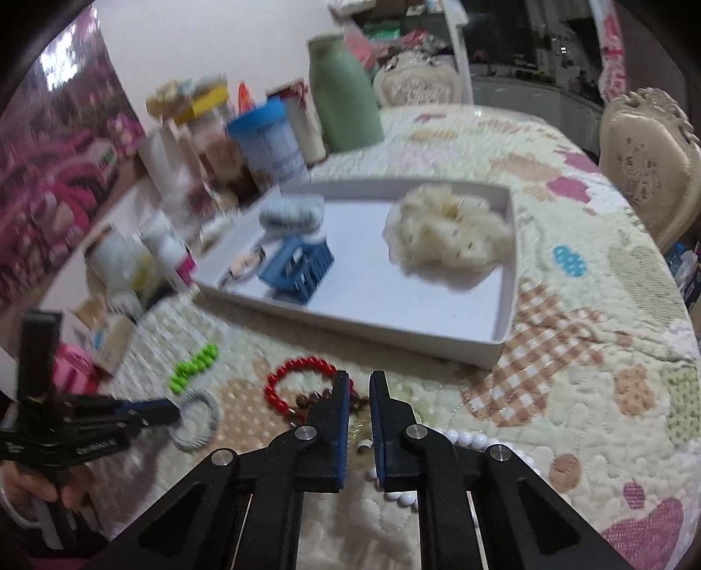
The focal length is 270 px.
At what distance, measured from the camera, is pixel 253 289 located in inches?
11.25

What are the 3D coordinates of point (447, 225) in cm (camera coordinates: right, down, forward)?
(8.0, -7.3, 21.1)

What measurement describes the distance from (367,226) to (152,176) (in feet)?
1.477

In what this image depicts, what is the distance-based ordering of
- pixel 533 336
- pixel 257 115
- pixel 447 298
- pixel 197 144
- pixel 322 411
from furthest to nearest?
1. pixel 197 144
2. pixel 257 115
3. pixel 447 298
4. pixel 533 336
5. pixel 322 411

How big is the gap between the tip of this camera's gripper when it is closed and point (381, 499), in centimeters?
8.0

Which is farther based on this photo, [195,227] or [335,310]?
[195,227]

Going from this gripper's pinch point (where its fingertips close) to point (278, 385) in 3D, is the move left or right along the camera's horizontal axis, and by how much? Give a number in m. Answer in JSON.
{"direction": "left", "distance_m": 0.061}

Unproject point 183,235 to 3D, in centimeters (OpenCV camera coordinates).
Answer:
(-29.8, -13.3, 39.6)

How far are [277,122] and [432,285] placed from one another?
35.9 cm

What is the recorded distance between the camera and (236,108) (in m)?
0.540

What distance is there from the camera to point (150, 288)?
351 millimetres

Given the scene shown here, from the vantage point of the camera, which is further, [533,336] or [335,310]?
[335,310]

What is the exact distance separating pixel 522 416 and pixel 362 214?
10.91 inches

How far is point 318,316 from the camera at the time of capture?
0.662 ft

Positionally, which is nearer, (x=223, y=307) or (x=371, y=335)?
(x=371, y=335)

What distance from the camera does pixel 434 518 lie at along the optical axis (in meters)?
0.045

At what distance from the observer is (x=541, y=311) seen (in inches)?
7.14

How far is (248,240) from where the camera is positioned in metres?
0.359

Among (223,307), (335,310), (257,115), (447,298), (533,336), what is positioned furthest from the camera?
(257,115)

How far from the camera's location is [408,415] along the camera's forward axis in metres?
0.088

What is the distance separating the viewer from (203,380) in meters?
0.229

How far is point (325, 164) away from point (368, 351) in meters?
0.439

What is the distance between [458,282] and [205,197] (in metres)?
0.436

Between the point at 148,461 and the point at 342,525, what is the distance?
207mm

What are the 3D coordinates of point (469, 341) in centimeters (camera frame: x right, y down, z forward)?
(6.9, 1.8, 15.0)

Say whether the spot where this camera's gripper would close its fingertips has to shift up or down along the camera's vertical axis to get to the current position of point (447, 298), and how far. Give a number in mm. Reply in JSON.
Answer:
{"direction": "up", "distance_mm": 47}

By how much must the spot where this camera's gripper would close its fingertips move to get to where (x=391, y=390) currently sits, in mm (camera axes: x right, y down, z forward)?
(25, 19, 52)
